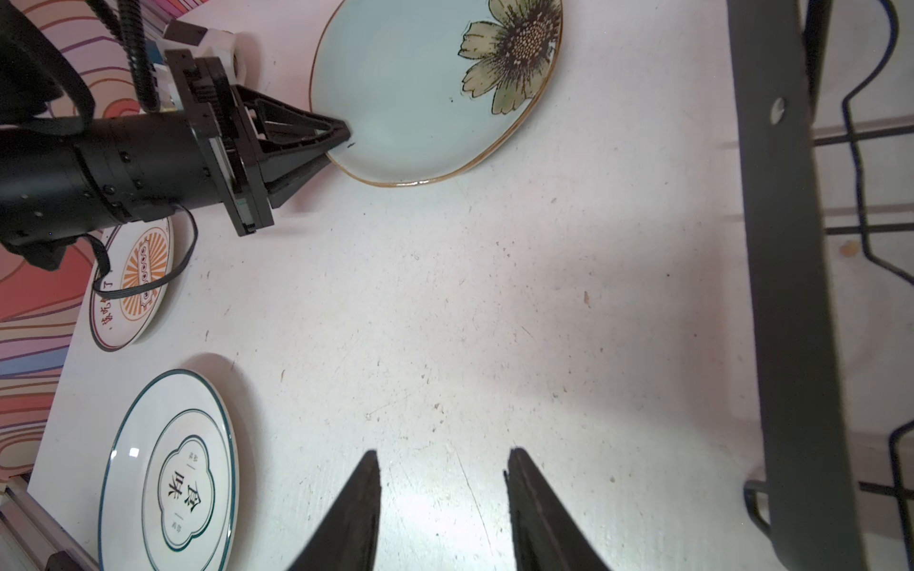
<question>Which way and how far, on each of its three axes, should the hand travel to reach the plate seen at (433, 74)? Roughly is fine. Answer in a sentence.</question>
<answer>The fingertips need to go 14mm to the left, 115mm up and 242mm forward.</answer>
